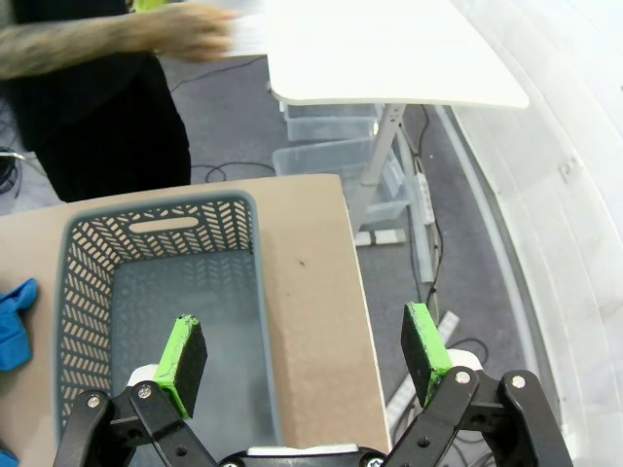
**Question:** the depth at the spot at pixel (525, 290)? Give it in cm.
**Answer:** ~139.8 cm

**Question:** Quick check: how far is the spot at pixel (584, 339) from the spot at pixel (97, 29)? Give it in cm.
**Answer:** ~162.5 cm

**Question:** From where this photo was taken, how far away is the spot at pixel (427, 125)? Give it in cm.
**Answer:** ~183.7 cm

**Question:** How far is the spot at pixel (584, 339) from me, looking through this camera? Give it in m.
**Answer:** ~1.029 m

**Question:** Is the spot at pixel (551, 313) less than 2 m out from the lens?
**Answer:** yes

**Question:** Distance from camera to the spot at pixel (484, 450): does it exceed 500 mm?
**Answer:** yes

